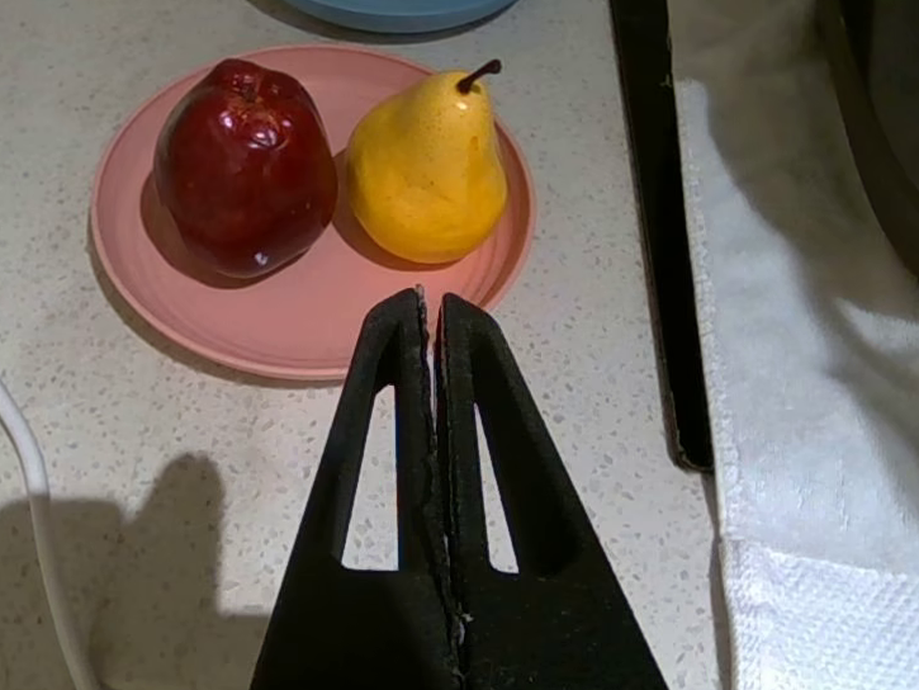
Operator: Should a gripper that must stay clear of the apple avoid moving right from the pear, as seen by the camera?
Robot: no
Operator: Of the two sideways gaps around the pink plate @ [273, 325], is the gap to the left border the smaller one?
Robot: yes
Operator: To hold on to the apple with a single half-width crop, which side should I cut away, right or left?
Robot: right
